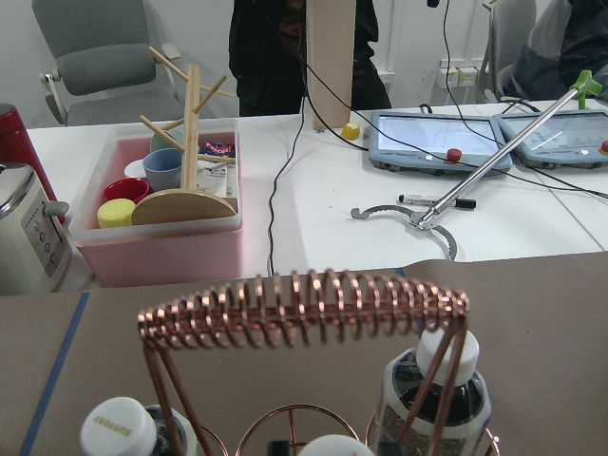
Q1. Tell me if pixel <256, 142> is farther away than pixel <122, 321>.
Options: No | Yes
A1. Yes

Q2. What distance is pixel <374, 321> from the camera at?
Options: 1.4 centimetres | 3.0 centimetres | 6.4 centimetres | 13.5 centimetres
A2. 13.5 centimetres

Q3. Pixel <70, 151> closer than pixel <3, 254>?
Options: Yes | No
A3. No

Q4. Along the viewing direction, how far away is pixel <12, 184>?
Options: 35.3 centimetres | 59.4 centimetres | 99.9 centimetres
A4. 59.4 centimetres

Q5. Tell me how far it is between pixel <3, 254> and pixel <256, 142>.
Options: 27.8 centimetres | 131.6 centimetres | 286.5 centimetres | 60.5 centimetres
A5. 60.5 centimetres

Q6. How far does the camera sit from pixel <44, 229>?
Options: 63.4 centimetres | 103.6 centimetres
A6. 63.4 centimetres

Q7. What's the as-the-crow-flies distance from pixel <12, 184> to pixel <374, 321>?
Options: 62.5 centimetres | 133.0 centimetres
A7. 62.5 centimetres

